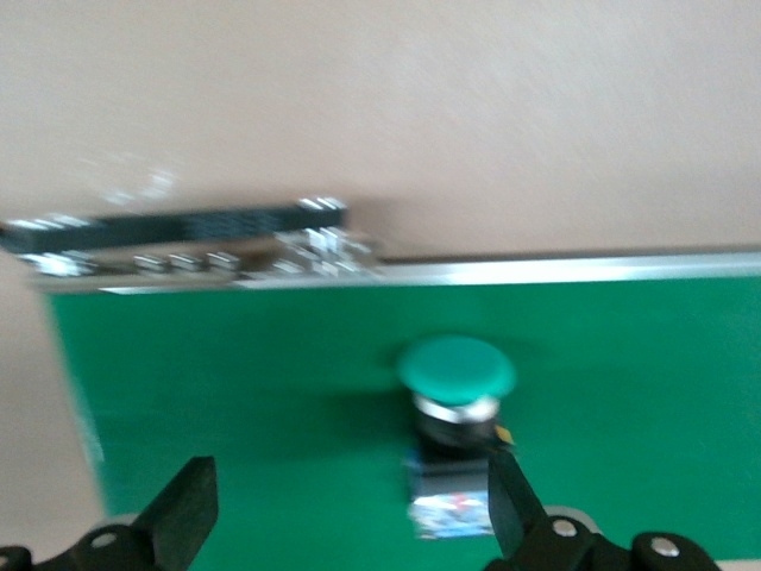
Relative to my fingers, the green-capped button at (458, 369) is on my right.
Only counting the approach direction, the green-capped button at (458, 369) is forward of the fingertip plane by 2 cm.
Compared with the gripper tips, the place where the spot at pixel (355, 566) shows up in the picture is lower.
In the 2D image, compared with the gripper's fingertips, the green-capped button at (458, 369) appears higher.
